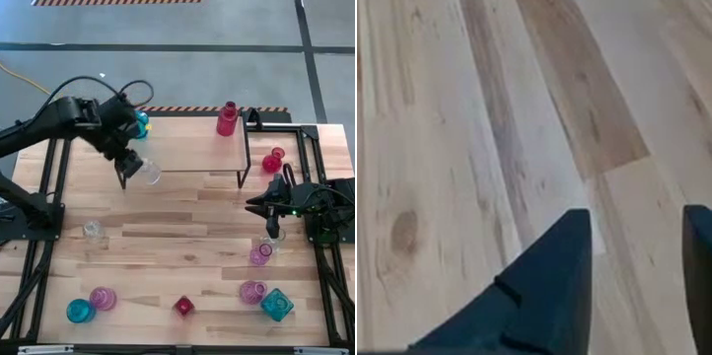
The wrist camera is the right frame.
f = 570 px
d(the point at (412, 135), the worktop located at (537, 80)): 9 centimeters
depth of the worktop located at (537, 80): 40 centimeters
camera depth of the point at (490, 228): 34 centimeters
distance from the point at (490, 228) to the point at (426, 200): 5 centimeters
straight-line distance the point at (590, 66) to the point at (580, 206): 11 centimeters
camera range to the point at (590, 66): 39 centimeters
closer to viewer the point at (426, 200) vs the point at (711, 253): the point at (711, 253)
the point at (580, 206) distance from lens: 33 centimeters
